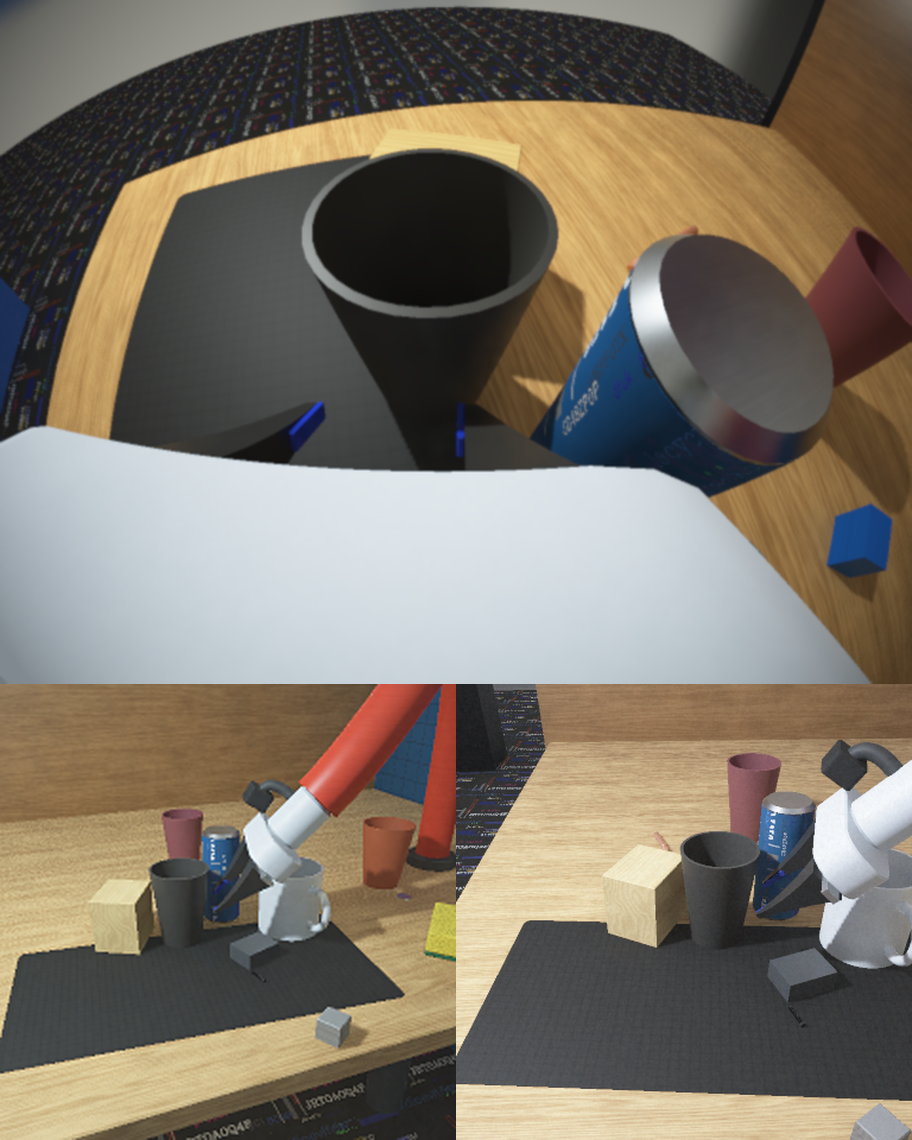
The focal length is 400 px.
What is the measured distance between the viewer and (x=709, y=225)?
286 mm

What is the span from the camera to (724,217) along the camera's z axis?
0.30m

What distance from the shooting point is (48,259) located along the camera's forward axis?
1.09m

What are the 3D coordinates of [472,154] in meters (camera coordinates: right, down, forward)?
(0.006, -0.067, 0.132)

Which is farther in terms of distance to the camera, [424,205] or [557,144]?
[557,144]

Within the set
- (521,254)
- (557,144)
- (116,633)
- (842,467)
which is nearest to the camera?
(116,633)

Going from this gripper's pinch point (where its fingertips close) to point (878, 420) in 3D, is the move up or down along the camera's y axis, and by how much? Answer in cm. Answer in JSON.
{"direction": "down", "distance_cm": 4.2}

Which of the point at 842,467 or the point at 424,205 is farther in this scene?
the point at 842,467

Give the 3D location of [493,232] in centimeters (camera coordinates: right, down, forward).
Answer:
(1.5, -4.2, 14.9)

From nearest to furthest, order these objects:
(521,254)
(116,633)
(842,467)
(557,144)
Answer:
(116,633) → (521,254) → (842,467) → (557,144)

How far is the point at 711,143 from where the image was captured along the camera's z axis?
0.39 metres

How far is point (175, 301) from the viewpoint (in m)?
0.22

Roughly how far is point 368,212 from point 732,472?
0.14 meters

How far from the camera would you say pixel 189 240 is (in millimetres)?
248

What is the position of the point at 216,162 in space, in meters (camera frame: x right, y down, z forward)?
(-0.232, -0.175, 0.308)

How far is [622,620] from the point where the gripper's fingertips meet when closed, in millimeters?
115

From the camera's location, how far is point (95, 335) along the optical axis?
0.20 metres

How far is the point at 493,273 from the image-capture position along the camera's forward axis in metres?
0.16

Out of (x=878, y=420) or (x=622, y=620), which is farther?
(x=878, y=420)

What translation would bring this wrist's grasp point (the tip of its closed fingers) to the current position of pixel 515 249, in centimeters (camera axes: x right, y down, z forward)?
(4.3, -5.7, 1.5)

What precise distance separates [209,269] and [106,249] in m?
0.14

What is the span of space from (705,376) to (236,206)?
0.32m

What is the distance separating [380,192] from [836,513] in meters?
0.32

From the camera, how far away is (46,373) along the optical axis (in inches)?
32.25

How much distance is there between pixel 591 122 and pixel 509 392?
0.33 metres

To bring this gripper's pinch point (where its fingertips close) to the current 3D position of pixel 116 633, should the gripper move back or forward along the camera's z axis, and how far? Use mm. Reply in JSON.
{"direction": "back", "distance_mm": 115}

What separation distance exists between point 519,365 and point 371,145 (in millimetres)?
240
